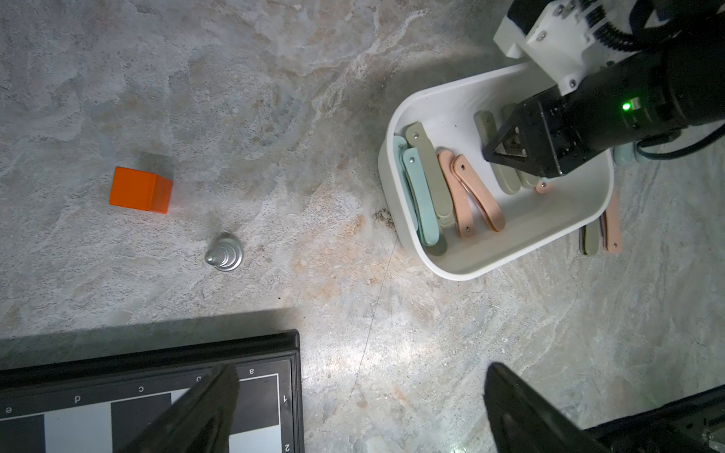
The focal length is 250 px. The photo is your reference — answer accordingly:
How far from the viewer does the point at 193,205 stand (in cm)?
23.6

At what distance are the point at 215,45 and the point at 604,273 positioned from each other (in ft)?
1.764

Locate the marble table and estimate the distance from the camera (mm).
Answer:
(275,98), 254 mm

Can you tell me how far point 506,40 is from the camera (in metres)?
0.235

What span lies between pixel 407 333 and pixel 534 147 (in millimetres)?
215

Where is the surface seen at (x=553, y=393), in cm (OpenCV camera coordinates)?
(25.3, 19.6, 32.7)

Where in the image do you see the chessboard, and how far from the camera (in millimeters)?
(292, 353), 216 millimeters

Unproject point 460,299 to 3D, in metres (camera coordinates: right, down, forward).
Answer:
(0.121, 0.076, 0.299)

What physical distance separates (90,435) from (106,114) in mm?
238

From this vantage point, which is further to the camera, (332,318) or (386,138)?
(332,318)

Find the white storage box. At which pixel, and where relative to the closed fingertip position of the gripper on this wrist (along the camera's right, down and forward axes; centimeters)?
(471, 271), offset (10.2, -1.6, 13.5)

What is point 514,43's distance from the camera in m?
0.230

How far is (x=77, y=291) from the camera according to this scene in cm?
21.5

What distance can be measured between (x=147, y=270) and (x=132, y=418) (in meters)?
0.107

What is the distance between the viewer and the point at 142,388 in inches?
7.50

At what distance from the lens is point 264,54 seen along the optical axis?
252 millimetres

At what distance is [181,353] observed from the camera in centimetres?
21.7

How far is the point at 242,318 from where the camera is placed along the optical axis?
0.244 m

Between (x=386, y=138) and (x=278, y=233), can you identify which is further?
(x=278, y=233)

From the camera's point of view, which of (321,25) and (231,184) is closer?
(231,184)
